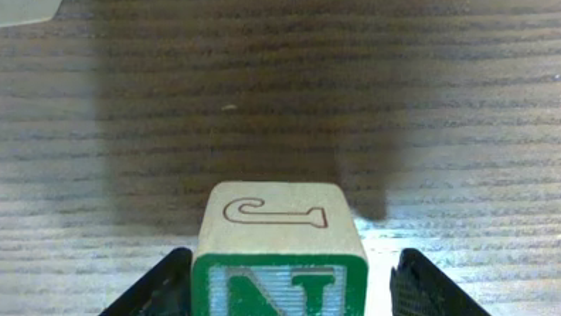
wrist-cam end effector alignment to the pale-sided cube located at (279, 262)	Left 0.0 inches, up 0.6 inches.
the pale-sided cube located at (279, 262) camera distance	3.0 inches.
